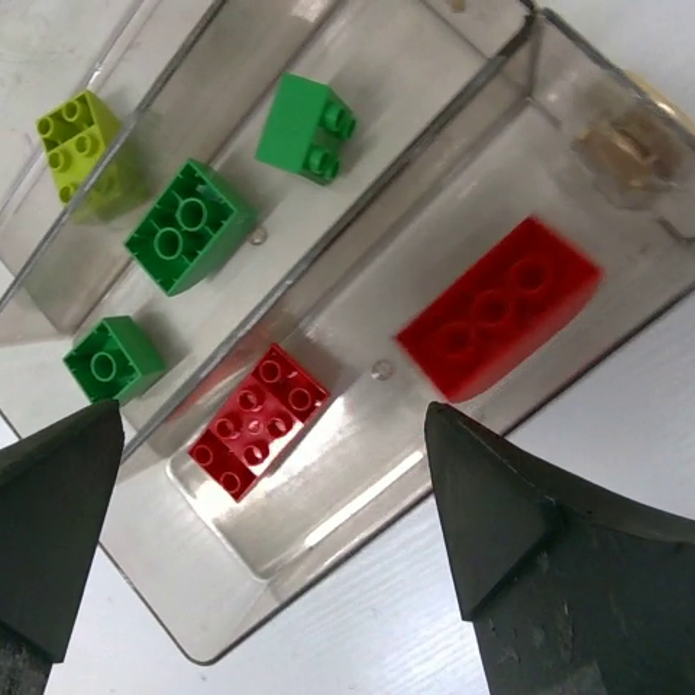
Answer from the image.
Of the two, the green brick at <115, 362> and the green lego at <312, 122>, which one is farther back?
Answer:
green brick
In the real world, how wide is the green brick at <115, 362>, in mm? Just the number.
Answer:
37
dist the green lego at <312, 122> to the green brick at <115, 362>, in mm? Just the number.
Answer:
131
